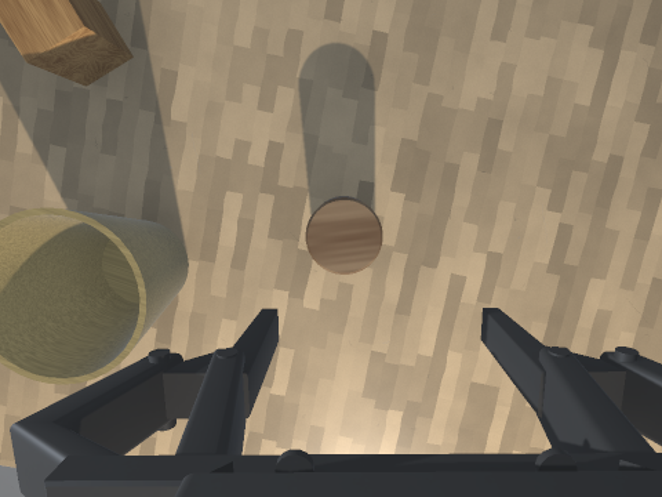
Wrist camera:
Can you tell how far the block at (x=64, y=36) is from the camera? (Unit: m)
The block at (x=64, y=36) sits about 0.223 meters away.
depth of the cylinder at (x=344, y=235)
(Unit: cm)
I'd say 23.1 centimeters.
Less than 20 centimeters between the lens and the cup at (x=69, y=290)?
No
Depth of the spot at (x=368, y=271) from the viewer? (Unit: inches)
Its depth is about 11.3 inches.
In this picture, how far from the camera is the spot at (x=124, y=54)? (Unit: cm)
The camera is 26.6 centimeters from the spot at (x=124, y=54).
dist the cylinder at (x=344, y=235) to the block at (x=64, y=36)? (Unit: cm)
Just about 16.9 centimeters.
